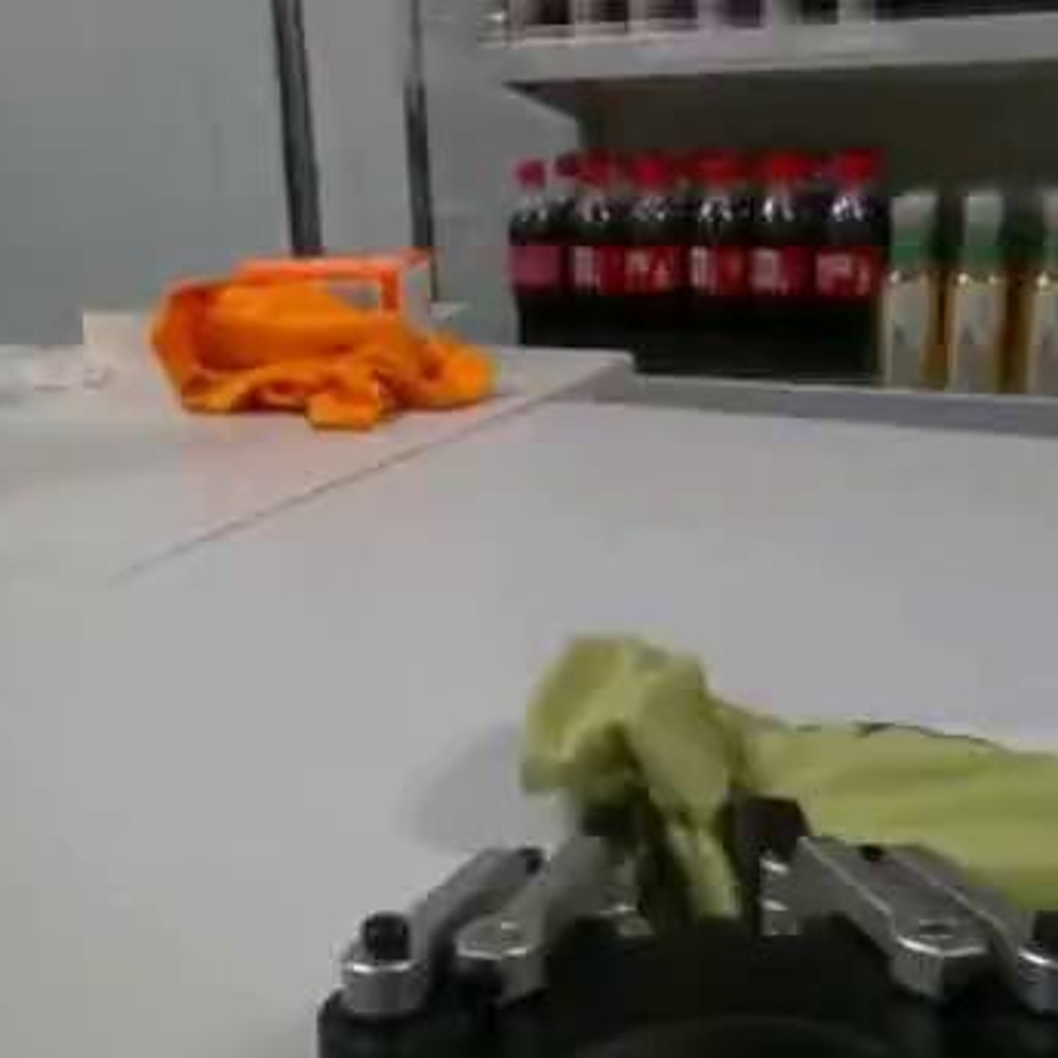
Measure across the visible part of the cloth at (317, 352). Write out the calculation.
Real span ≈ 23.9 cm
Opposite edges: (152, 333), (491, 374)
Span in pixels = √((491 - 152)² + (374 - 333)²) = 341 px
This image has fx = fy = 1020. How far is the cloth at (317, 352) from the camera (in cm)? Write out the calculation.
Distance = focal length × real span / span in pixels = 1020 × 23.9 / 341 = 71.5 cm
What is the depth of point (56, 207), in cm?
207.0
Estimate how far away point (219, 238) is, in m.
1.992
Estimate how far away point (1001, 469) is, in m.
0.527
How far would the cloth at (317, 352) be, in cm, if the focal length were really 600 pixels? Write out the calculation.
Distance = focal length × real span / span in pixels = 600 × 23.9 / 341 = 42.1 cm
